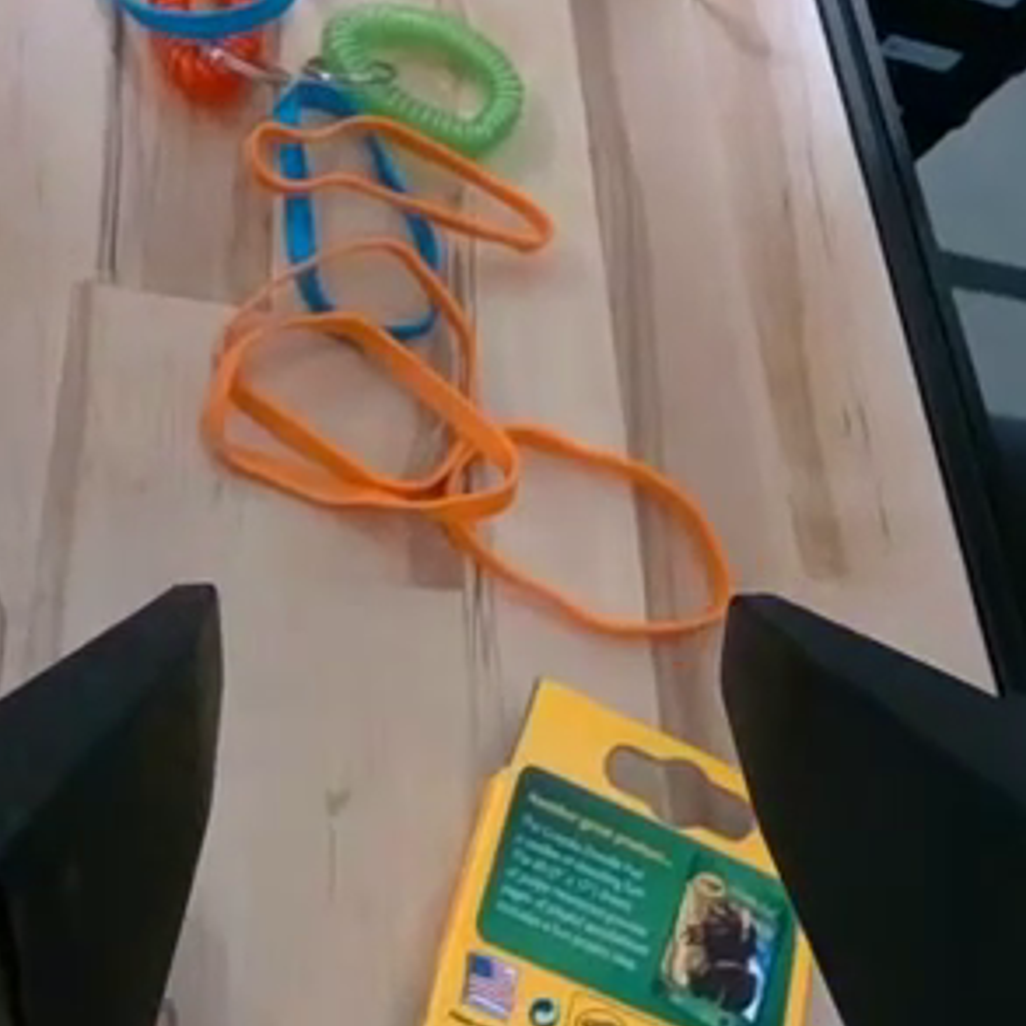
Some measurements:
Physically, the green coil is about 2 inches in length.
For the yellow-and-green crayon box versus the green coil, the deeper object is the green coil.
